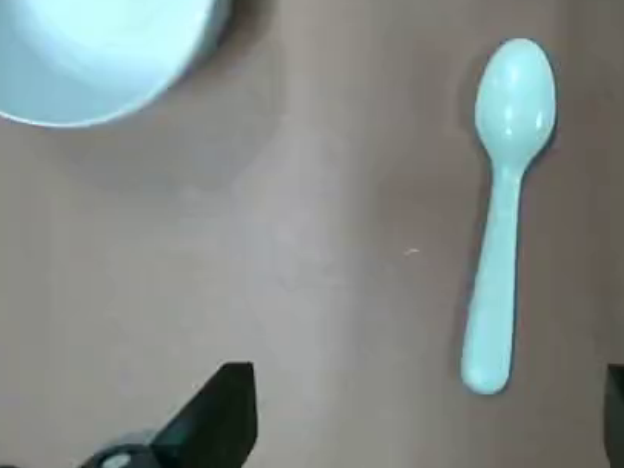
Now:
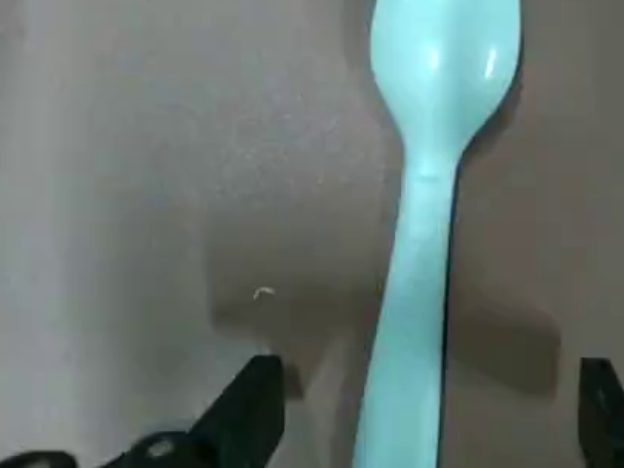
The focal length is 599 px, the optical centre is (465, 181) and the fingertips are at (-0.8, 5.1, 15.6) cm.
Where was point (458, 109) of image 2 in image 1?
[523, 144]
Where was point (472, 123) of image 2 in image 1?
[531, 152]
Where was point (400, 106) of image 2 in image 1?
[490, 143]
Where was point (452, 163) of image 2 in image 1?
[519, 175]
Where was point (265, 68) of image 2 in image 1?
[414, 126]
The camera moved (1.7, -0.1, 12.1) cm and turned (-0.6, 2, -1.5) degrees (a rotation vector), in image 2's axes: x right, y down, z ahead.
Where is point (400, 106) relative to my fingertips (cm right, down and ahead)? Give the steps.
Same point in image 1: (490, 143)
Lens distortion: small
Corrected for the turn = (490, 143) rotated by (0.6, -2, 1.5) degrees = (470, 137)
Shift in x = 470 - 400 = 70 px
Pixels from centre = 470 - 465 = 5 px
Depth = (focal length * move right - pixels from centre * move ahead) / shift = (599 * 1.7 - 5 * 12.1) / 70 = (1018.3 - 60.5) / 70 = 957.8 / 70 = 13.7 cm
Right of the camera = (x - centre x) * depth / focal length = (400 - 465) * 13.7 / 599 = -1.5 cm
Down from the camera = (y - centre y) * depth / focal length = (106 - 181) * 13.7 / 599 = -1.7 cm
From the fingertips = (right, down, depth) - fingertips = (-1.5, -1.7, 13.7) - (-0.8, 5.1, 15.6) = (-0.7, -6.8, -1.9) cm
Between the fingers? no
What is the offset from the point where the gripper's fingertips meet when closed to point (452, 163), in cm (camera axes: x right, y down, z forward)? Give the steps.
Same point in image 1: (519, 175)
Lens distortion: small
Corrected for the turn = (519, 175) rotated by (0.6, -2, 1.5) degrees = (498, 170)
Shift in x = 498 - 452 = 46 px
Pixels from centre = 498 - 465 = 33 px
Depth = (focal length * move right - pixels from centre * move ahead) / shift = (599 * 1.7 - 33 * 12.1) / 46 = (1018.3 - 399.3) / 46 = 619 / 46 = 13.5 cm
Right of the camera = (x - centre x) * depth / focal length = (452 - 465) * 13.5 / 599 = -0.3 cm
Down from the camera = (y - centre y) * depth / focal length = (163 - 181) * 13.5 / 599 = -0.4 cm
From the fingertips = (right, down, depth) - fingertips = (-0.3, -0.4, 13.5) - (-0.8, 5.1, 15.6) = (0.5, -5.5, -2.1) cm
Between the fingers? no
